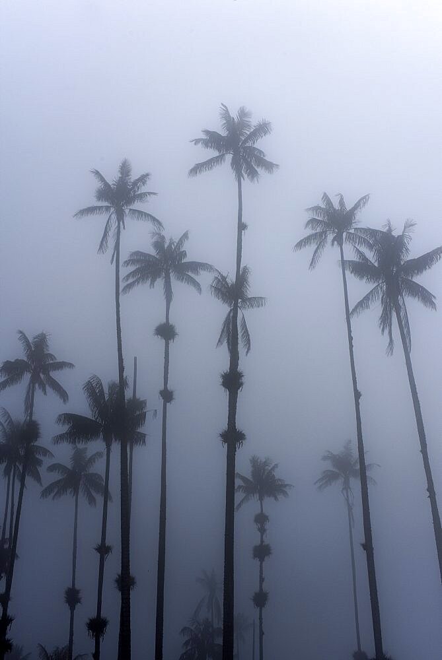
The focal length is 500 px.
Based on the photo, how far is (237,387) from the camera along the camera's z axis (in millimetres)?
25266

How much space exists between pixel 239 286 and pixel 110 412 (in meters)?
10.5

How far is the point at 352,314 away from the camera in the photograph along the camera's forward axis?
29688mm

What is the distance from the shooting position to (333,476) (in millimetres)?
54875

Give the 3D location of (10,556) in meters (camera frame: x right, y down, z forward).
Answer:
(-15.24, 16.46, 36.44)

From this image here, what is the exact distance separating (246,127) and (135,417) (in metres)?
19.4

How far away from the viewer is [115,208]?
32500mm

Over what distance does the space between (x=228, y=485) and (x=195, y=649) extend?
4345 centimetres

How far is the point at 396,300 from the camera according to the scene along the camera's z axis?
92.4 ft

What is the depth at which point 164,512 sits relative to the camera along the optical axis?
28.5 meters

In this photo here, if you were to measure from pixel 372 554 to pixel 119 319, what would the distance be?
18793 millimetres

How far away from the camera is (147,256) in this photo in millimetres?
34531

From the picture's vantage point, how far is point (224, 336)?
31.4 metres

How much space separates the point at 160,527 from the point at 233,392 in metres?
9.36

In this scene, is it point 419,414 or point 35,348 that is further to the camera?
point 35,348

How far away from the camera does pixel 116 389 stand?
32.3 m

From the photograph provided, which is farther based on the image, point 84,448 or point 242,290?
point 84,448

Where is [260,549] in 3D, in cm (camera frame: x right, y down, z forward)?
(385, 2133, 4878)

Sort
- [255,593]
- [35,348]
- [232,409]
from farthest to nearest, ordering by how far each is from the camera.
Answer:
[255,593], [35,348], [232,409]

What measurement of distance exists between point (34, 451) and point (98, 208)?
22861 mm

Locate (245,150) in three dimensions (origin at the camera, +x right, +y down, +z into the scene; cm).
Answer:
(153, -1126, 3153)

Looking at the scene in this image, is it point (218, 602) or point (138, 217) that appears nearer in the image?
point (138, 217)

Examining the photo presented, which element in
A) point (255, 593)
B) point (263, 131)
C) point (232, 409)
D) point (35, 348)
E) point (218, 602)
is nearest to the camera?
point (232, 409)
